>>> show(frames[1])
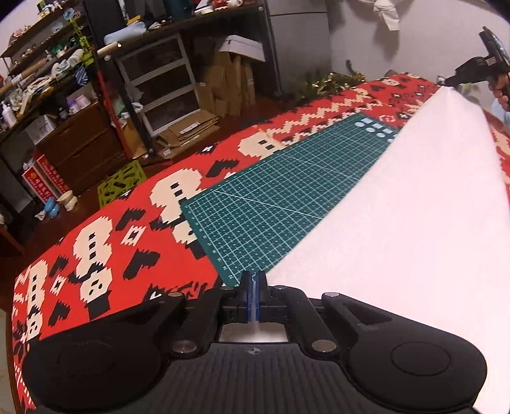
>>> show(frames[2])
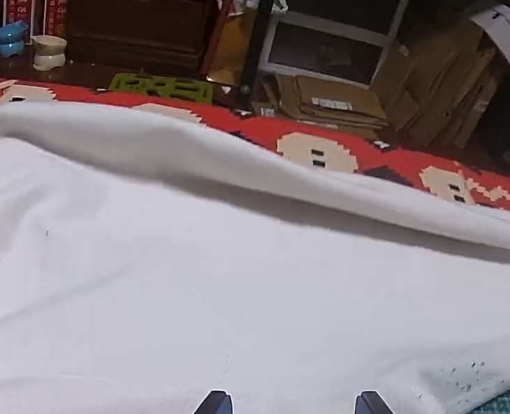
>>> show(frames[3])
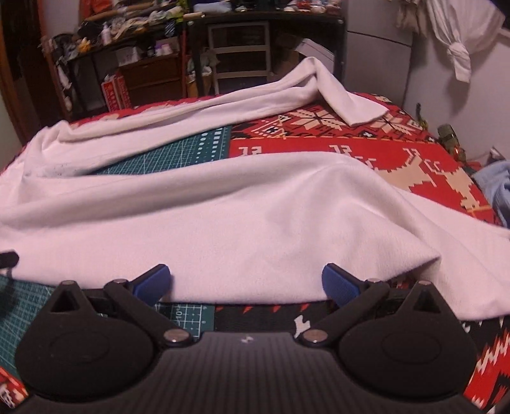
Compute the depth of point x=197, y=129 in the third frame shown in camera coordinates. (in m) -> 0.315
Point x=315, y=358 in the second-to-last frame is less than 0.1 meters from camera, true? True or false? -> False.
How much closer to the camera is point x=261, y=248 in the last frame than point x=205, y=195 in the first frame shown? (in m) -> 0.077
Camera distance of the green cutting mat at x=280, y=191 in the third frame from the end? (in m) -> 0.228
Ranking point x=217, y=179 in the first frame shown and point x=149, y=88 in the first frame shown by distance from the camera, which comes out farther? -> point x=149, y=88 in the first frame shown
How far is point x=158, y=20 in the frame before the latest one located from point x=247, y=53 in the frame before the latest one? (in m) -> 0.336
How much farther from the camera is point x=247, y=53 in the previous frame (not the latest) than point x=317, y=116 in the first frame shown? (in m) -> 1.210
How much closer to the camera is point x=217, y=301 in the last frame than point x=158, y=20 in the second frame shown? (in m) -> 1.463
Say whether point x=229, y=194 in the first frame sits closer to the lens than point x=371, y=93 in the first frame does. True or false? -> True.
